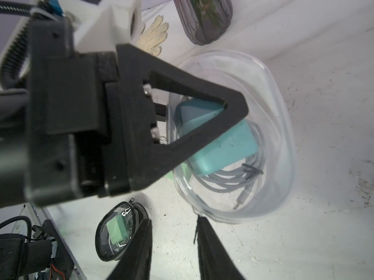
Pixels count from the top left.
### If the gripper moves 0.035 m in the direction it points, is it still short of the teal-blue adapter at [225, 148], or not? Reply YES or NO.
NO

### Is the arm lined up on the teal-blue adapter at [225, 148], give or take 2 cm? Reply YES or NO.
NO

